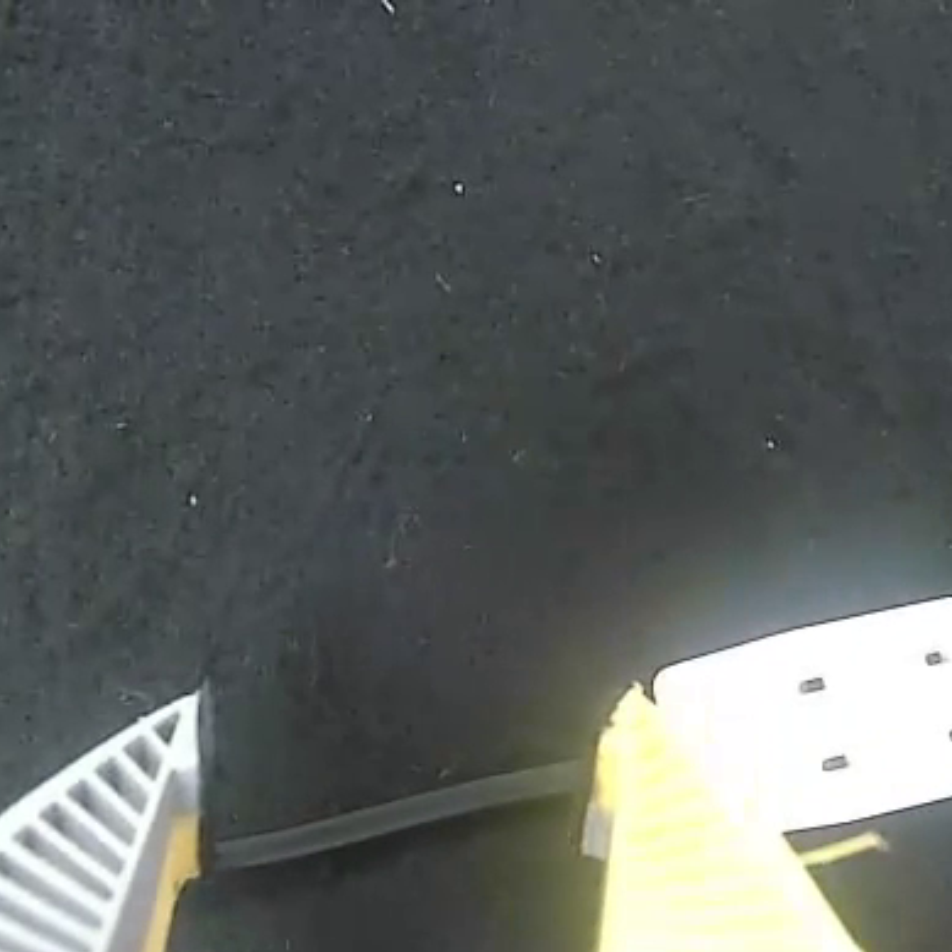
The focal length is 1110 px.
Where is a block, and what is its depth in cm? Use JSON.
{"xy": [843, 710], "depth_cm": 17.1}
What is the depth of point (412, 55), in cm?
22.2
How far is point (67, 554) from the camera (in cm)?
17.7
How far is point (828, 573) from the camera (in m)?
0.200
